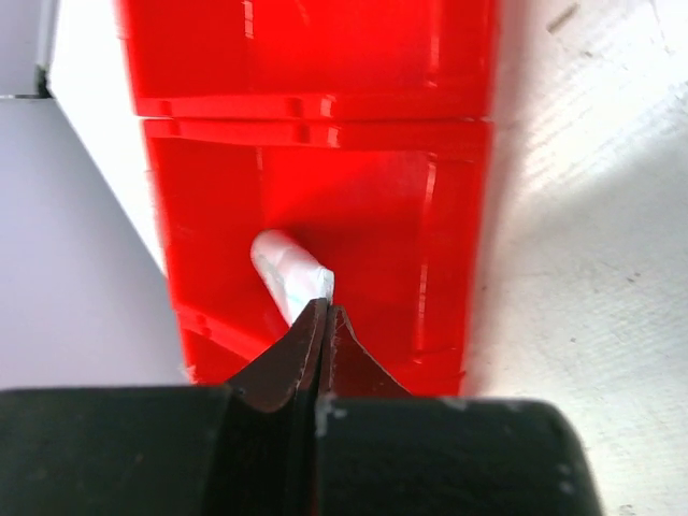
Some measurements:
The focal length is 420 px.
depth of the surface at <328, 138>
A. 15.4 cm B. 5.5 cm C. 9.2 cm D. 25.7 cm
A
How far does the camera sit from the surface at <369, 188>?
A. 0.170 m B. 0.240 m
B
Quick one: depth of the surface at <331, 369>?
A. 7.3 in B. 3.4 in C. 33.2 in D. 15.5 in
B
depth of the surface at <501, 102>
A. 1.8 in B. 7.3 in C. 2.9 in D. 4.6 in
B
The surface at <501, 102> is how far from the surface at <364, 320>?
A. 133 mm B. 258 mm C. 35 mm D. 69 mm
A
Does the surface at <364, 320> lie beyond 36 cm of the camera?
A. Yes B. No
B
